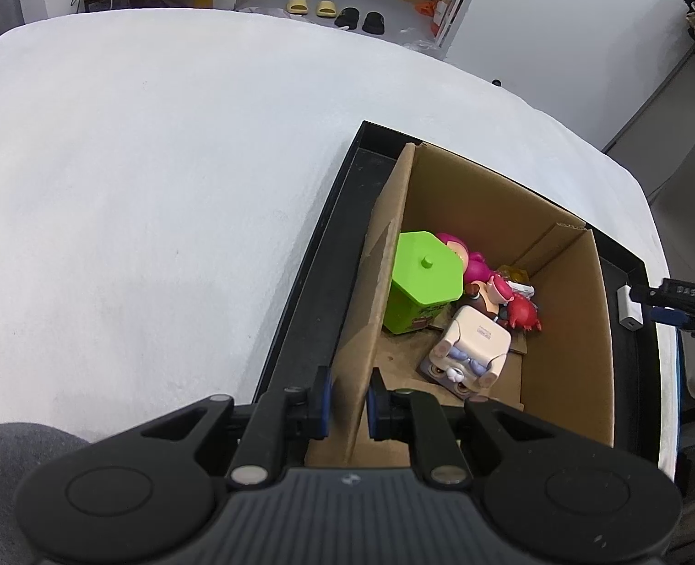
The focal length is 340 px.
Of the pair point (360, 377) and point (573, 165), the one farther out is point (573, 165).
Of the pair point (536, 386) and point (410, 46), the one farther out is point (410, 46).
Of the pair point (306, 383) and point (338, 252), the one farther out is point (338, 252).
